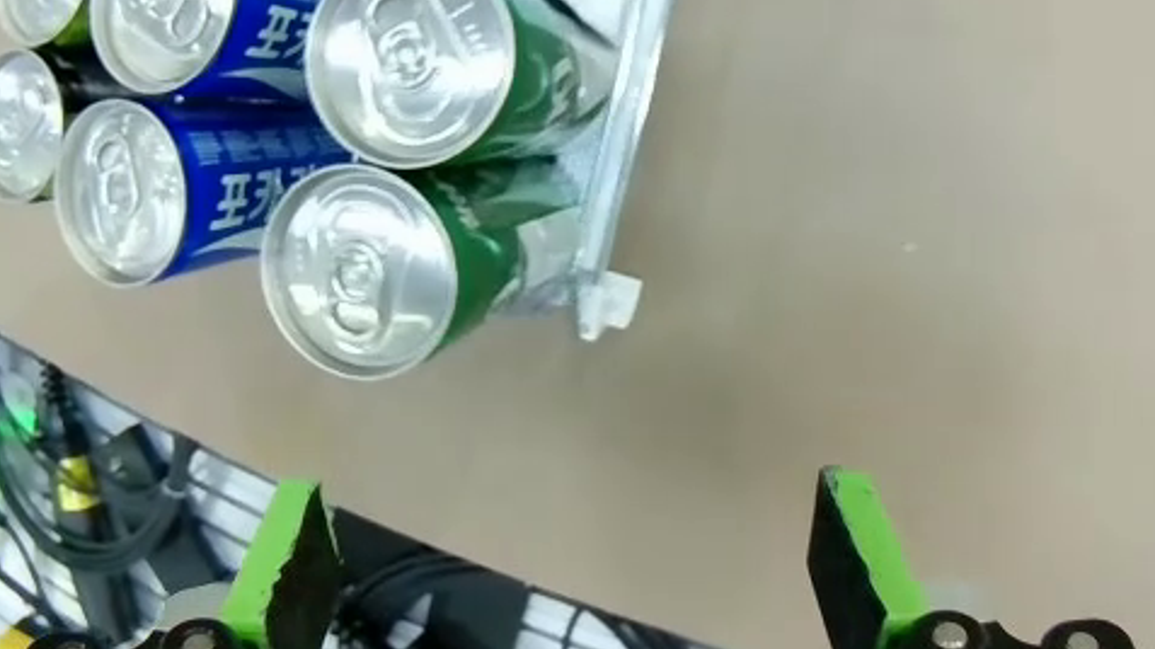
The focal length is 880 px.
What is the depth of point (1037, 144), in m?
0.29
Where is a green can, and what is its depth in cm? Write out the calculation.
Location: (383, 265)
Edge pixels: (418, 175), (423, 362)
Size in the image = √((423 − 418)² + (362 − 175)²) = 187 px
Actual size ≈ 4.3 cm
Distance = focal length × actual size ÷ size in the image = 880 × 4.3 ÷ 187 = 20.2 cm
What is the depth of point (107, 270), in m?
0.22
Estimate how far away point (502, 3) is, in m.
0.19
